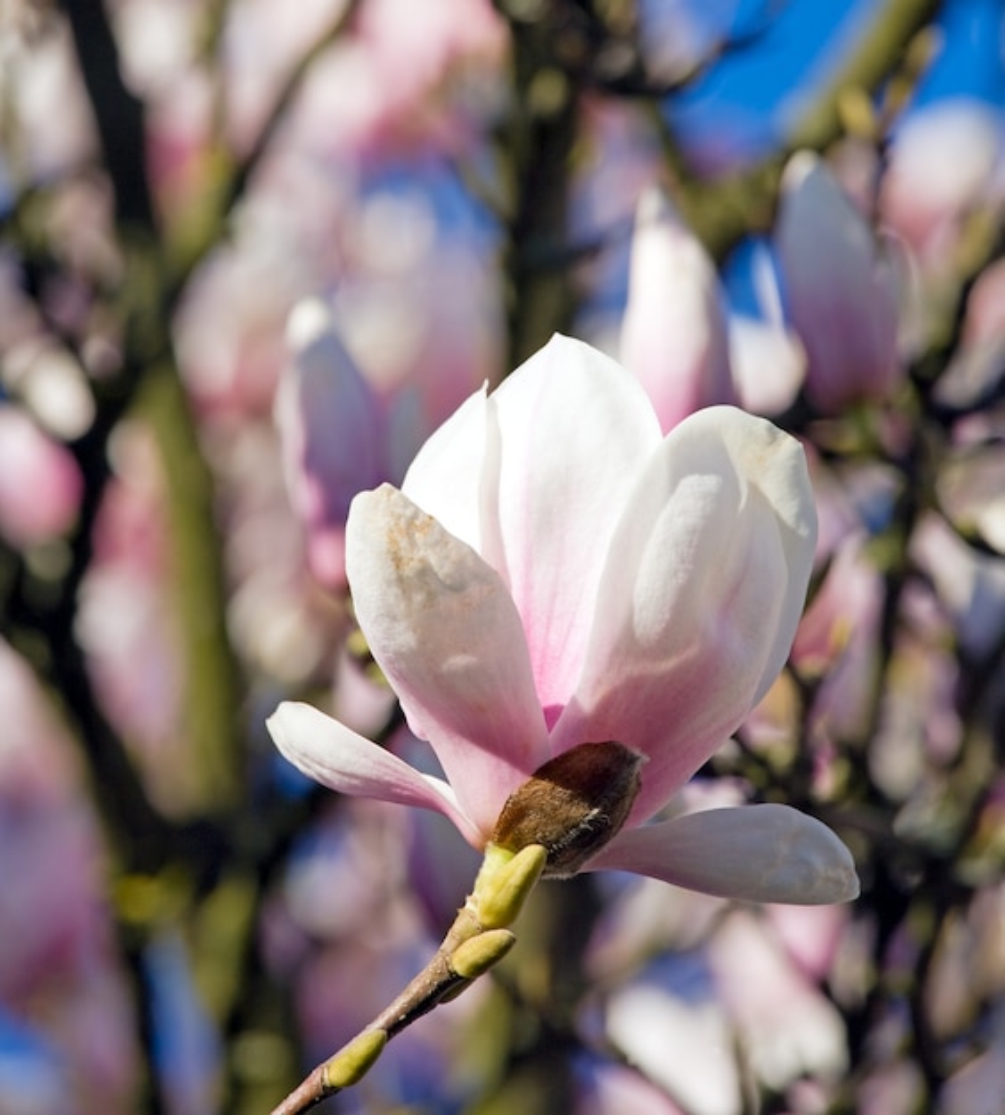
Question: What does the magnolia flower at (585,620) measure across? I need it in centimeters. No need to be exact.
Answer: about 9 centimeters

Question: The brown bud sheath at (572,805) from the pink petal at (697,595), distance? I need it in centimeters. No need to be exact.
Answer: about 4 centimeters

